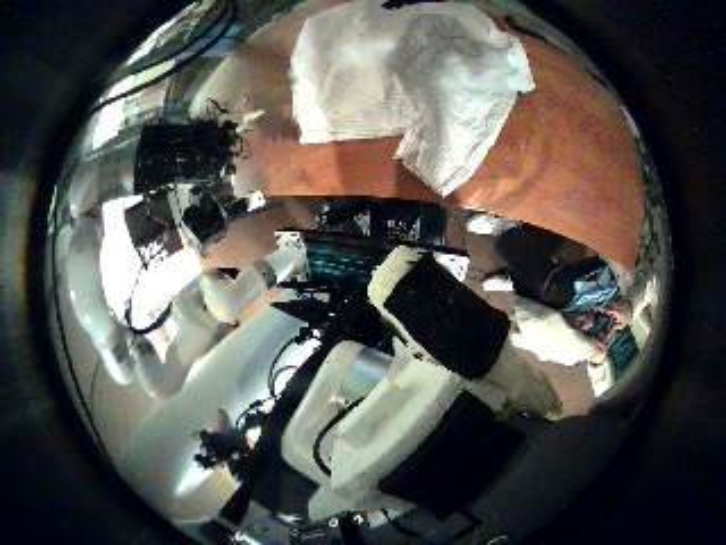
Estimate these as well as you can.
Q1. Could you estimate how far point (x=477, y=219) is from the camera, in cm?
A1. roughly 78.4 centimetres

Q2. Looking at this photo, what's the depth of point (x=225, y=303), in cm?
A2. roughly 35.2 centimetres

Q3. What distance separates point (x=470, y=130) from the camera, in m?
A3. roughly 0.173 metres

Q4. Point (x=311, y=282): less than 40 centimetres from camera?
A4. no

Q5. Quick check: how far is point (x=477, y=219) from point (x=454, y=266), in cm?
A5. roughly 66.6 centimetres

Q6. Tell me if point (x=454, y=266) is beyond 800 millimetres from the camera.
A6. no

